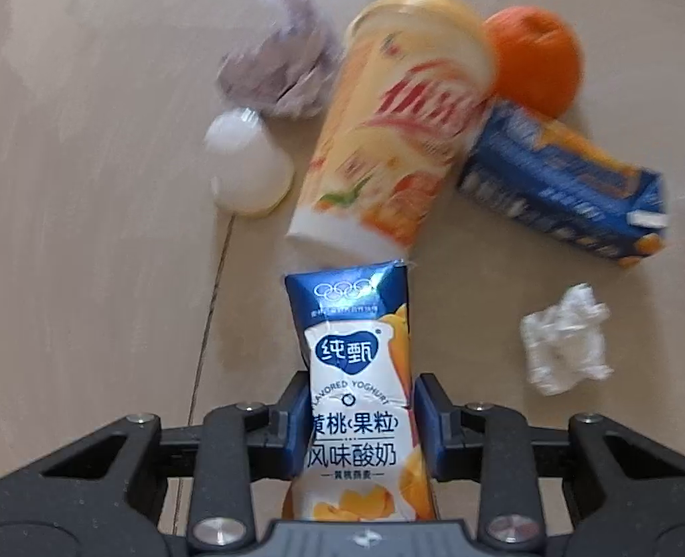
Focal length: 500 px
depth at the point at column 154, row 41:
314 millimeters.
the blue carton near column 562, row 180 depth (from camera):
236 millimeters.
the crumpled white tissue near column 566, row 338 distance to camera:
224 millimeters.
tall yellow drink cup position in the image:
column 392, row 124
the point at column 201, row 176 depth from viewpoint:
280 millimeters.
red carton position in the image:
Can't see any red carton.
